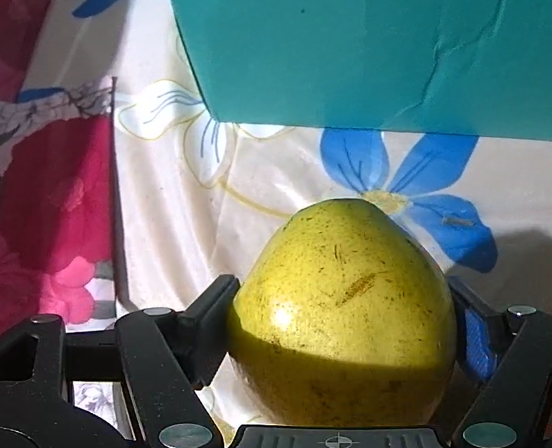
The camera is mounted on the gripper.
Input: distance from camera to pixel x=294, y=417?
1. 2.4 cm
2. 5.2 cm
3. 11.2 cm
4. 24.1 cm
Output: 3
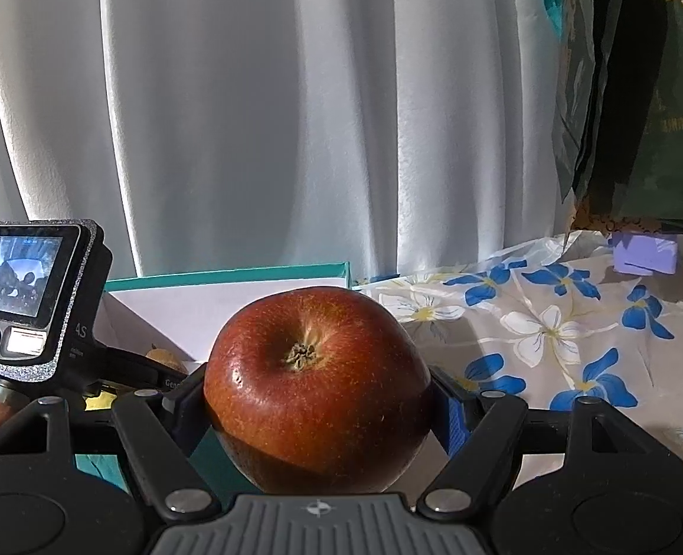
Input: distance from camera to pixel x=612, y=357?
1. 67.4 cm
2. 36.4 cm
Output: 2
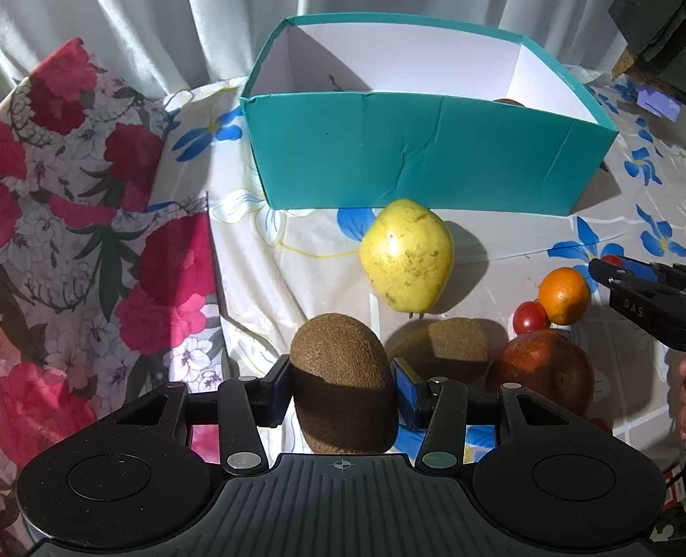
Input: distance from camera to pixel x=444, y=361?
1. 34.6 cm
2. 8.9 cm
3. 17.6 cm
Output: 3
